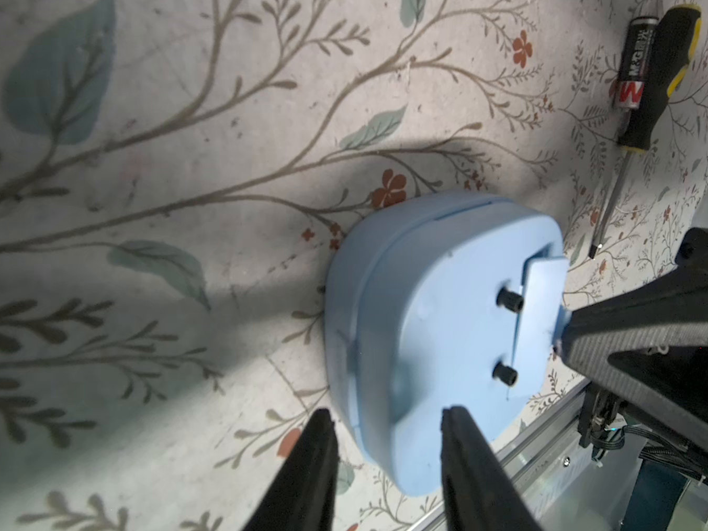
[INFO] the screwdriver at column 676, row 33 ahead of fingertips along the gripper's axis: 6.6 inches
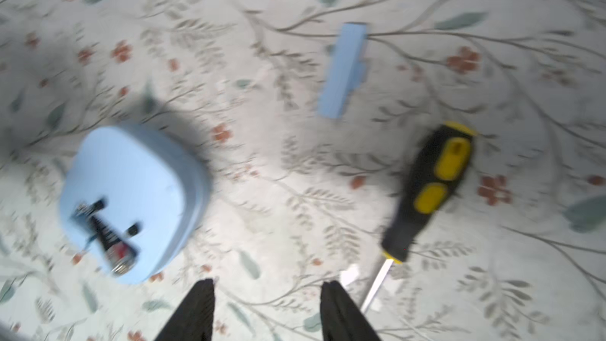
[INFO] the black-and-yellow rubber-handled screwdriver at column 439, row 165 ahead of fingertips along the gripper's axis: 2.5 inches
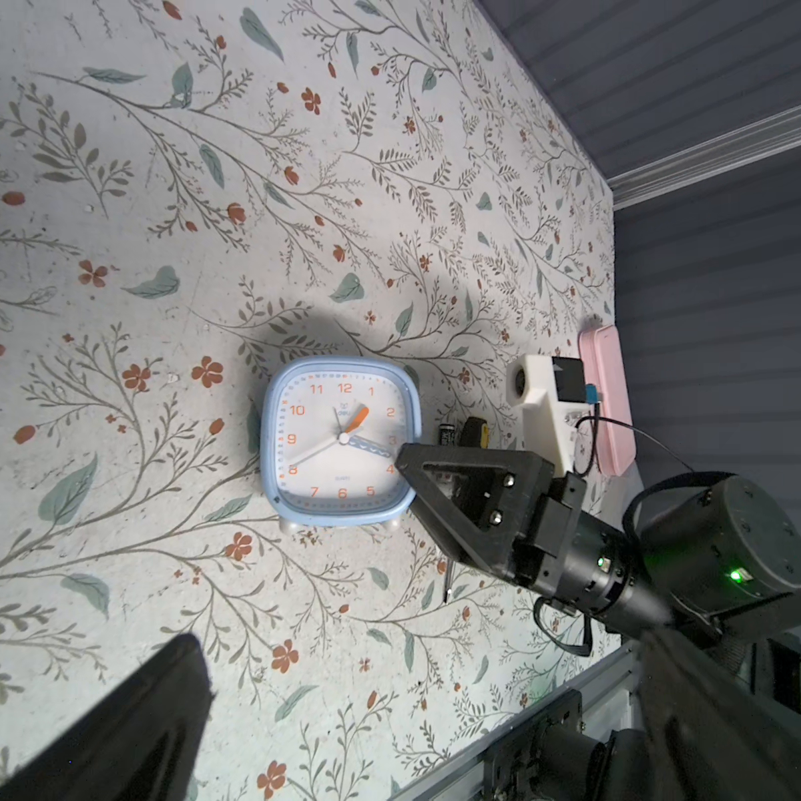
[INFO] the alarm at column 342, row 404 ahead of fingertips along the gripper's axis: 6.3 inches
